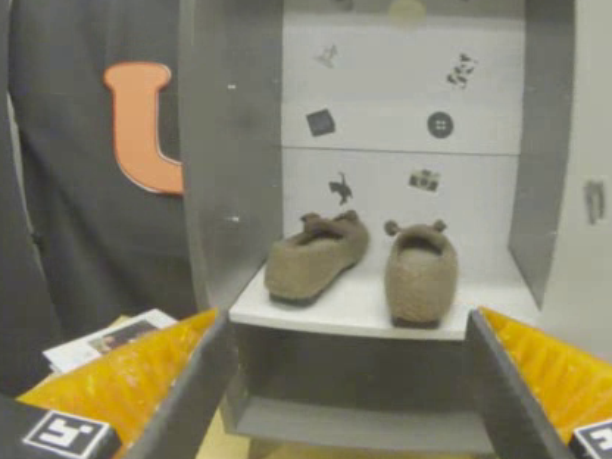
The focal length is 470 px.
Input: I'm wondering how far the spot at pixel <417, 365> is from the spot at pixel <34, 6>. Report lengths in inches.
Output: 44.6 in.
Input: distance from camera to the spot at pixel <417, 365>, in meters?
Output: 0.707 m.
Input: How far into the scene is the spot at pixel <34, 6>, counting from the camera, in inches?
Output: 32.7 in.
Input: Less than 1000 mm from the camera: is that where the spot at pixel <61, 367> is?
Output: Yes.
